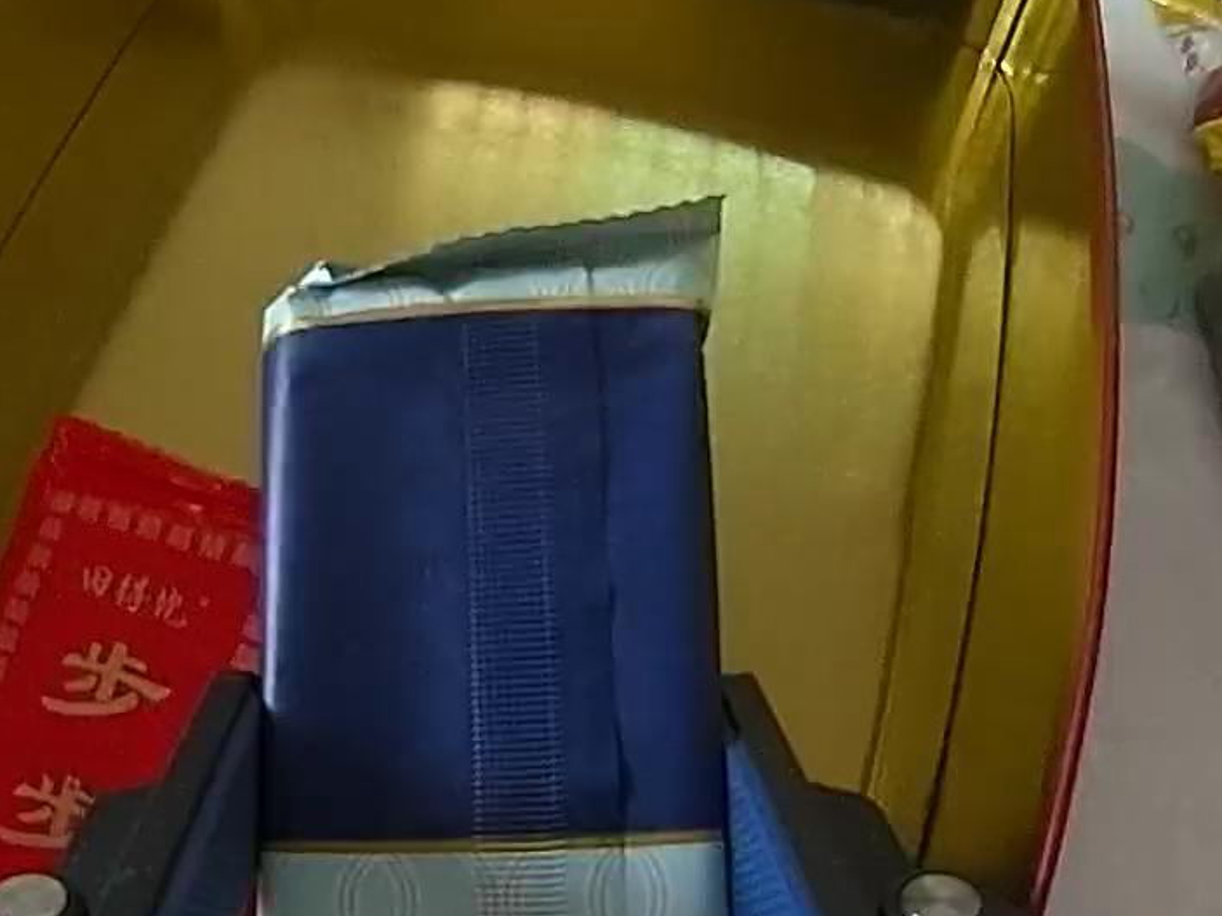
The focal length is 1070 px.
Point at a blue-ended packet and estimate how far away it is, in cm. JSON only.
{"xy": [494, 885], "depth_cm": 9.4}
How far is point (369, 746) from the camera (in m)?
0.102
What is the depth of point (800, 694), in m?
0.142
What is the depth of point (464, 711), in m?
0.103
